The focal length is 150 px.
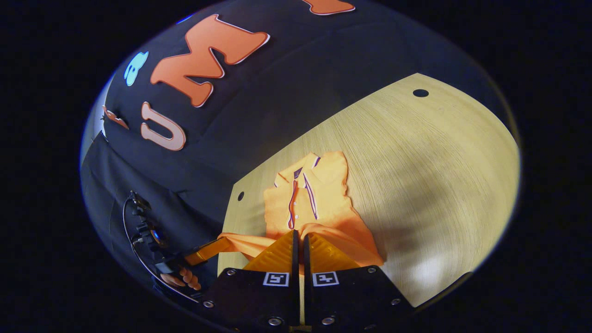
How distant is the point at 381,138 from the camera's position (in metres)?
0.313

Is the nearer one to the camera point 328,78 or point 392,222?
point 392,222

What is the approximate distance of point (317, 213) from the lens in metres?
0.302

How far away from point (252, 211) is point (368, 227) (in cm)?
40.2

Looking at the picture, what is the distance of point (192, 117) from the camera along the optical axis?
42.5 cm

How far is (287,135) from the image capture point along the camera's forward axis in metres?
0.570

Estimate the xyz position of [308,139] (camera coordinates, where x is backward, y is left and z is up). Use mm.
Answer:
(-529, -42, 128)

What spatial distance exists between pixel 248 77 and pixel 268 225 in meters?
0.497

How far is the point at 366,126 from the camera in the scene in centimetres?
36.9

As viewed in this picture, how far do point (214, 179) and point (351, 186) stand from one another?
71.1cm

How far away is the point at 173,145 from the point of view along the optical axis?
0.516 meters

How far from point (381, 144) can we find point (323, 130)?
0.766ft

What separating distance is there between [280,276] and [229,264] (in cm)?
52.0

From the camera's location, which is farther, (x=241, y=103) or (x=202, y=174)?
(x=202, y=174)

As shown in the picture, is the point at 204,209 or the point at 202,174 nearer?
the point at 202,174

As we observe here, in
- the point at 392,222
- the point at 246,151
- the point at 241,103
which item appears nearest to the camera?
the point at 392,222

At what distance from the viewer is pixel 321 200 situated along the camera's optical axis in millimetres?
311

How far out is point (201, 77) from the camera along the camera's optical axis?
0.301 meters

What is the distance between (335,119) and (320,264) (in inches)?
19.85

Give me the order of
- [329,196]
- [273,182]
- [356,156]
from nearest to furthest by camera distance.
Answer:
[329,196]
[356,156]
[273,182]

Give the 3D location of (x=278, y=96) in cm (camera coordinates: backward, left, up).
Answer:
(-41.8, 6.0, 26.7)

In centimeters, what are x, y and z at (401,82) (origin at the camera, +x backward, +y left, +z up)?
(-33.8, -37.3, 35.7)

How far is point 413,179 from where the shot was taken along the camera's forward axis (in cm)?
21.0
